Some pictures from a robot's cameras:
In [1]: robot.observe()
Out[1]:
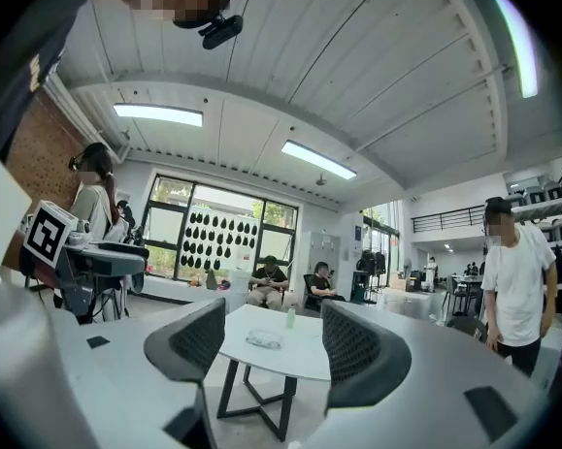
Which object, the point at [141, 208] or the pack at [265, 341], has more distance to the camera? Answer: point at [141, 208]
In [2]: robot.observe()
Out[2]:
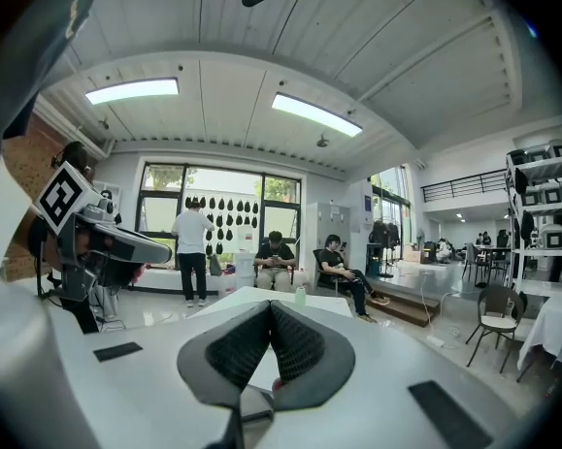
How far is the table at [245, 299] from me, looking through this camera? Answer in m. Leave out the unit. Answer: 0.79
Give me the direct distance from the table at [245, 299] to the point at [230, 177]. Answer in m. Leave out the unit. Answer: 2.74
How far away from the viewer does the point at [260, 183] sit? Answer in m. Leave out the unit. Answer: 3.18
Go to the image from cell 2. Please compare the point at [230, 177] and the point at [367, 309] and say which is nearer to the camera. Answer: point at [367, 309]
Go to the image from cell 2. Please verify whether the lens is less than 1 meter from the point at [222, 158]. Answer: no
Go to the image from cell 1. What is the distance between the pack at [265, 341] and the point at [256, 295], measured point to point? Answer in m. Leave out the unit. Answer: 1.66
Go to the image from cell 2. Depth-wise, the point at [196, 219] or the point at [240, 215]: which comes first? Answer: point at [196, 219]
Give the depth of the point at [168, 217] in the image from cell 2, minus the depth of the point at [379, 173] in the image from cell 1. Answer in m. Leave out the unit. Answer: 0.34
